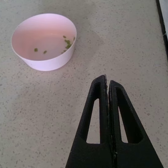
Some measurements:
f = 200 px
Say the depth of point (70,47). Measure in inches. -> roughly 15.5 inches
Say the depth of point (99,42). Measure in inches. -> roughly 16.3 inches
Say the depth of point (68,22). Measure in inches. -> roughly 15.1 inches
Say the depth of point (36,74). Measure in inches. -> roughly 14.7 inches
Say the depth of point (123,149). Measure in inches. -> roughly 3.2 inches
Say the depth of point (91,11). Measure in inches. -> roughly 18.5 inches
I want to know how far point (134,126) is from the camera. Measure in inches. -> roughly 3.7 inches
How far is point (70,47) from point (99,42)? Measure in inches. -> roughly 2.5 inches
